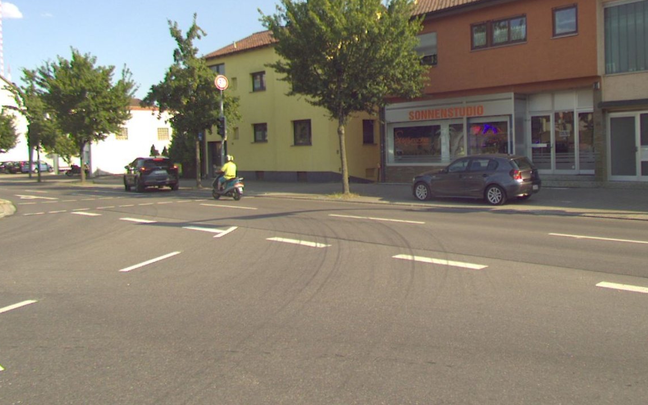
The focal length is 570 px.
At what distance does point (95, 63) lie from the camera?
3631 centimetres

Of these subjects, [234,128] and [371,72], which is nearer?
[371,72]

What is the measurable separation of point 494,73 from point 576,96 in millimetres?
3024

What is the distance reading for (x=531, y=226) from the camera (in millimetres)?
11829

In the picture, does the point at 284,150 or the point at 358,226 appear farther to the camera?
the point at 284,150

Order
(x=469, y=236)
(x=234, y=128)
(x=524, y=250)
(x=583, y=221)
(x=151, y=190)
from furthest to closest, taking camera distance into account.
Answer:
(x=234, y=128) → (x=151, y=190) → (x=583, y=221) → (x=469, y=236) → (x=524, y=250)

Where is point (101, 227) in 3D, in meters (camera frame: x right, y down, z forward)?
(-5.10, 0.54, 13.77)

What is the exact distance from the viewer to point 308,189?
1042 inches

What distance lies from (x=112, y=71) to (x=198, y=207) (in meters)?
21.7

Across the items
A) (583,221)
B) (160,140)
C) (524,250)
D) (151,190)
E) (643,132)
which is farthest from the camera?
(160,140)

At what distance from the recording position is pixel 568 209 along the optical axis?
14.8 metres

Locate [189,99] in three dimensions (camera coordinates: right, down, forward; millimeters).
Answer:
(-6207, -4696, 26868)

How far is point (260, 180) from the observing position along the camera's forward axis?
31.5 metres

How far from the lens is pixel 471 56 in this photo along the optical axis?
2094cm

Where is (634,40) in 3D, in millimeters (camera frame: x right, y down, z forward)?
(9971, -5052, 17091)

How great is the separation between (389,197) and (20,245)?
12.2m

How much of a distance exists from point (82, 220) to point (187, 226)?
365 centimetres

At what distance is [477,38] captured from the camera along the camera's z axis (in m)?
20.8

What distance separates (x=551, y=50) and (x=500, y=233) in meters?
10.3

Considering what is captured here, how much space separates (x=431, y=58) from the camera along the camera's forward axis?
2241 centimetres

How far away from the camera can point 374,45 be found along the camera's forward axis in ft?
63.1

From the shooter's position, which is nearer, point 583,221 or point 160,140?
point 583,221

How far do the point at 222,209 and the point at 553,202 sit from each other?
10114 millimetres
